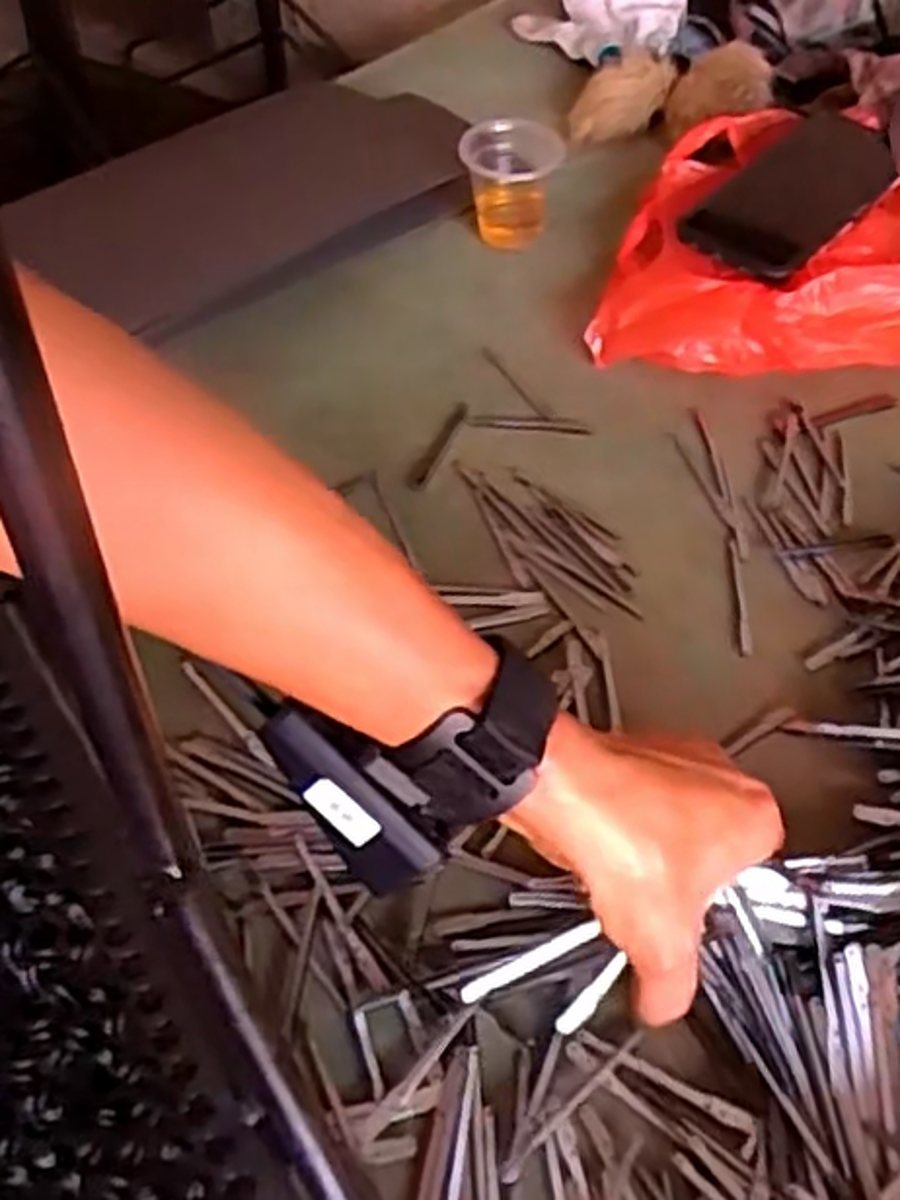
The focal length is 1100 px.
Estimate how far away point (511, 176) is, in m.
0.671
